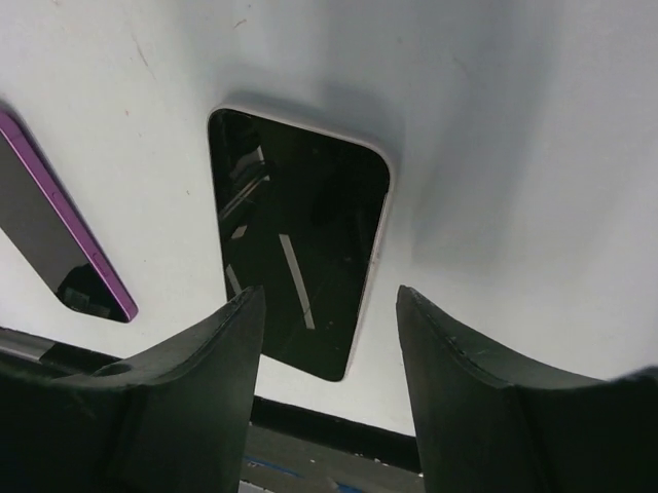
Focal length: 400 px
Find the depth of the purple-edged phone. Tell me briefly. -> Looks like 231 mm.
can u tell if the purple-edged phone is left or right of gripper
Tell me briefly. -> Going by the photo, left.
